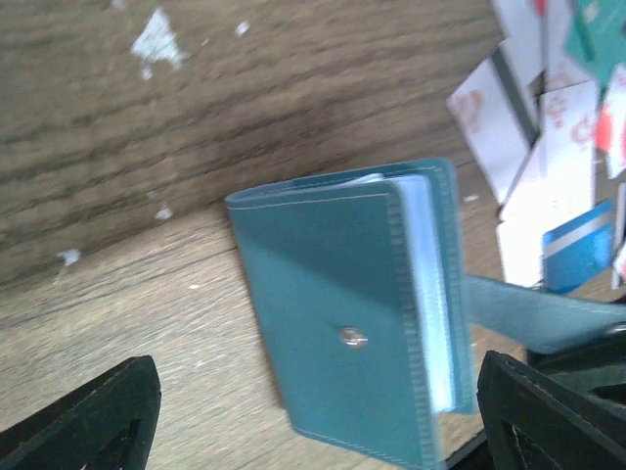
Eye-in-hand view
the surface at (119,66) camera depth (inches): 4.9
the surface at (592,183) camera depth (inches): 10.4
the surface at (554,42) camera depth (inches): 8.7
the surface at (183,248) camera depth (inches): 5.7
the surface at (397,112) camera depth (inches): 7.1
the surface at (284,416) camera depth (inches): 7.0
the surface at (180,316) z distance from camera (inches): 5.8
